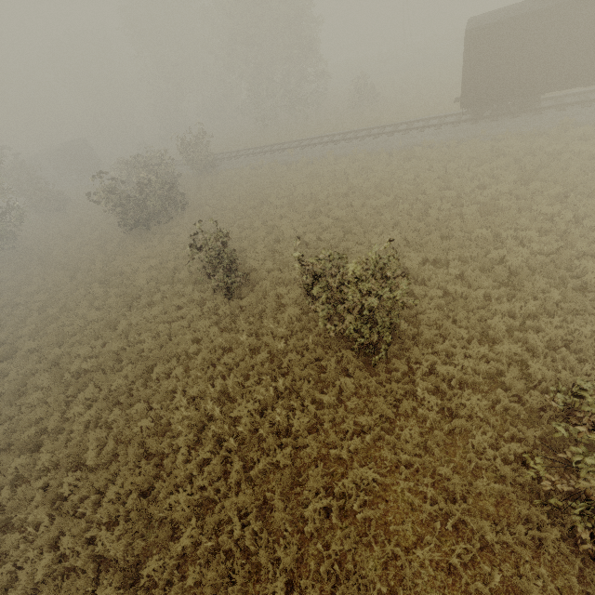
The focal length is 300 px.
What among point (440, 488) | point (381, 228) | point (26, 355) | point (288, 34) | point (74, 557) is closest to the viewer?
point (440, 488)

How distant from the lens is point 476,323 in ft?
29.0

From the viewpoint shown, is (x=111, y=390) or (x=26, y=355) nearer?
(x=111, y=390)

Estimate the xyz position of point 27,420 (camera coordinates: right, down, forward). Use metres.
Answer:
(-10.09, 4.60, 11.12)

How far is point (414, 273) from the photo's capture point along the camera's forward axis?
11.2 meters

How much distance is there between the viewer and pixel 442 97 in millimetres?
25578

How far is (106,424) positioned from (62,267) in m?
16.8

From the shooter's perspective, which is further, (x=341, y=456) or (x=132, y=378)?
(x=132, y=378)

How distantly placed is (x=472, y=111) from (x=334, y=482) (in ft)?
72.2

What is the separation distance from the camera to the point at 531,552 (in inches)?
217

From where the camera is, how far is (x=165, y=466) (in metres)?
8.44

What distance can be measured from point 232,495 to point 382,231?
39.4ft

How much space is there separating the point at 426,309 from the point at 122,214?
2071 cm

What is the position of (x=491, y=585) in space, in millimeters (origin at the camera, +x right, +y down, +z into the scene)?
(3393, 5036, 5207)

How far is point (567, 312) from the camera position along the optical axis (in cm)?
859

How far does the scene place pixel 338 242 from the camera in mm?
14469

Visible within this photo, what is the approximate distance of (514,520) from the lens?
18.6ft

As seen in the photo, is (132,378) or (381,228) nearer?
(132,378)

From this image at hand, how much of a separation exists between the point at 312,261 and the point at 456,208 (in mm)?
9791

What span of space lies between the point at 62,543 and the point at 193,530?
3.69 m

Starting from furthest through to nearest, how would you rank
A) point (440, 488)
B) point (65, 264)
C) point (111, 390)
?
point (65, 264) → point (111, 390) → point (440, 488)

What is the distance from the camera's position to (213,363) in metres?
11.1
